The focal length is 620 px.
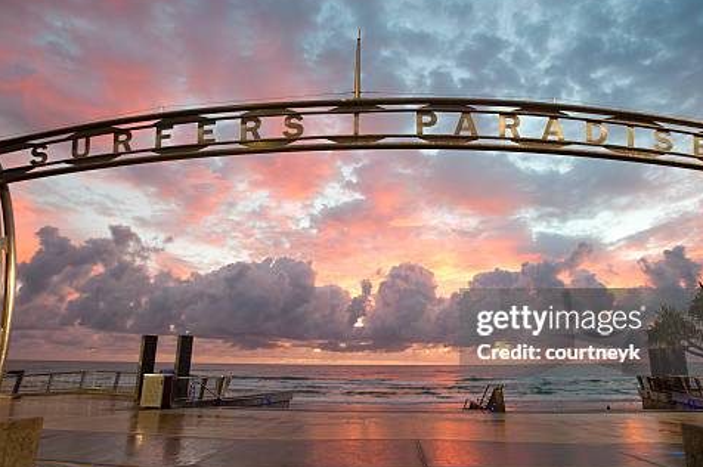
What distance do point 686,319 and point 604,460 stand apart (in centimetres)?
6252

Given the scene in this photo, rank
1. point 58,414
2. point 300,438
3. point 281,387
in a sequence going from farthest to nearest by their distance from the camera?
point 281,387 → point 58,414 → point 300,438

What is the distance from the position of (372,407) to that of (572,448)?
11635mm

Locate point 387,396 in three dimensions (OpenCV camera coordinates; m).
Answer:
(3.25, 14.53, 55.31)

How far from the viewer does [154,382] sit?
18951 mm

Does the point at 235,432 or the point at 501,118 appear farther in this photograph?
the point at 235,432

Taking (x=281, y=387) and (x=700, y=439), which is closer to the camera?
(x=700, y=439)

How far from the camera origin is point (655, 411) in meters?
18.3

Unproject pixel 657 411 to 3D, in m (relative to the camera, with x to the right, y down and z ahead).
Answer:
(9.19, 5.33, 18.27)

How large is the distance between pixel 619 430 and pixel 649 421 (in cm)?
245

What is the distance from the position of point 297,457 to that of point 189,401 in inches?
508

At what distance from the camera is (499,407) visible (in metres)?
19.8

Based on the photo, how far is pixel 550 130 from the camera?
22.8 ft

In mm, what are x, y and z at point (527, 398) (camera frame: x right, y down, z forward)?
(15481, 14420, 53868)

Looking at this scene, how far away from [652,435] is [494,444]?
3.85 metres

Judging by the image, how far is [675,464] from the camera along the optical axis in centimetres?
895

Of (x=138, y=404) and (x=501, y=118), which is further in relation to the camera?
(x=138, y=404)

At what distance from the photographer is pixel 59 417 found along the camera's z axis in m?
15.2

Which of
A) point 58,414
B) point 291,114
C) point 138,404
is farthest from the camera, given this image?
point 138,404

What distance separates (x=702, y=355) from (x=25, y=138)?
6682cm

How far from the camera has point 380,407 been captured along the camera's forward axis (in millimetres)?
21313

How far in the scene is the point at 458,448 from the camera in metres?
10.4

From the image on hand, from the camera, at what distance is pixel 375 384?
240 feet
